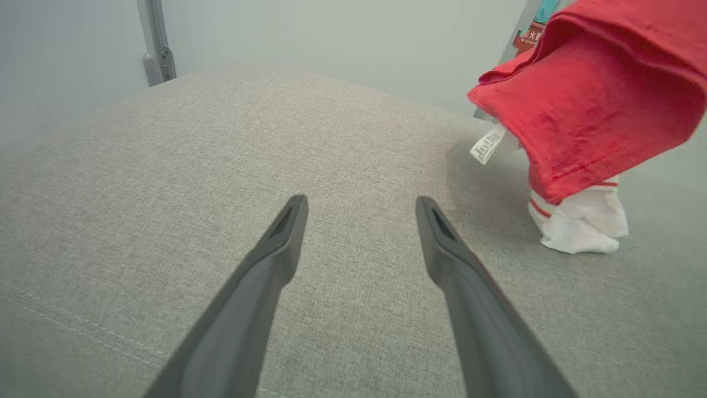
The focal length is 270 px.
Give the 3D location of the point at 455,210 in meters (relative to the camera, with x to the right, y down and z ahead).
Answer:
(0.095, 0.020, 0.252)

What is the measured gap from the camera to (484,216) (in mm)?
252

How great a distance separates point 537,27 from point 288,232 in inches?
31.77

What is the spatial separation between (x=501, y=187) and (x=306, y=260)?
22.6 cm

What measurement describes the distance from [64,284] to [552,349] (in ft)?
1.06

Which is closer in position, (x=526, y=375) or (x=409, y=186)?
(x=526, y=375)

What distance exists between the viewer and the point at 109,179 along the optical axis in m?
0.21

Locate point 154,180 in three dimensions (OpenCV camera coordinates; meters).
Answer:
(-0.167, -0.007, 0.221)

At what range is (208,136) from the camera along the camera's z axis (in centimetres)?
27.5

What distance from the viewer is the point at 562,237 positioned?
0.24 m

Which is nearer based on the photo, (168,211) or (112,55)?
(168,211)

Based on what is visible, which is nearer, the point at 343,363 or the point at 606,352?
the point at 343,363

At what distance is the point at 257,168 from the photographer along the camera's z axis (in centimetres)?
25.1

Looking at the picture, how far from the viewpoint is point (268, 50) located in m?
0.78

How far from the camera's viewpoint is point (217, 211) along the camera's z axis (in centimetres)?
21.0

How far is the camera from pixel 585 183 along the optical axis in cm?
18.0

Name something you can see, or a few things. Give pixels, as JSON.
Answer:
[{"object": "small white label", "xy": [487, 145]}]

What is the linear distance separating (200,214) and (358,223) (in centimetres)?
12.4
